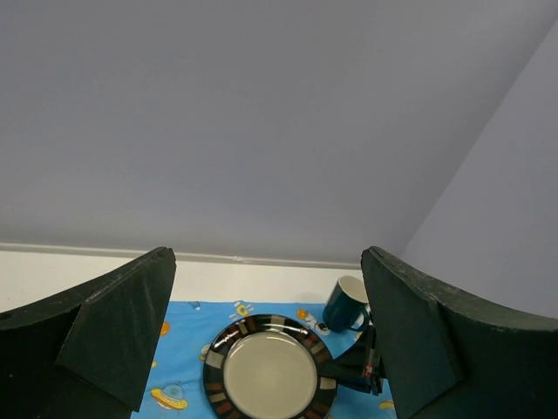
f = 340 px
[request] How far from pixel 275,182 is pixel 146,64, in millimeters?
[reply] Roughly 351 mm
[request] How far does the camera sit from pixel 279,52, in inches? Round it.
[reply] Roughly 24 in
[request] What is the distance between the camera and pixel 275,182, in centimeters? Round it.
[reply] Roughly 78 cm
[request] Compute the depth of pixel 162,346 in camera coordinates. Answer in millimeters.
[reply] Roughly 563 mm
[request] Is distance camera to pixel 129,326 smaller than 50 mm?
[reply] No
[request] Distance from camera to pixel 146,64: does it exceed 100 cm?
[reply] No
